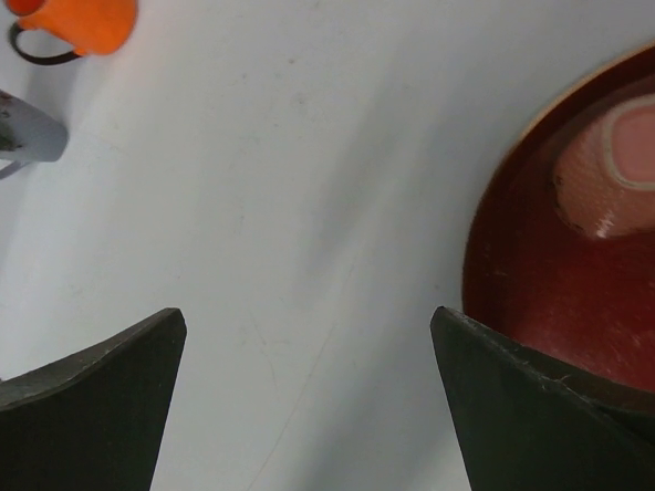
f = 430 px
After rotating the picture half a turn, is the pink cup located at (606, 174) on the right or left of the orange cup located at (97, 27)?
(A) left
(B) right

A

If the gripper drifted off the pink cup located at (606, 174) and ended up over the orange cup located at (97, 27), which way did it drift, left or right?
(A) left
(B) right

A

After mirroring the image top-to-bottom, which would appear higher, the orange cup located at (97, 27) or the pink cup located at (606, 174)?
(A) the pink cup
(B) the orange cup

A

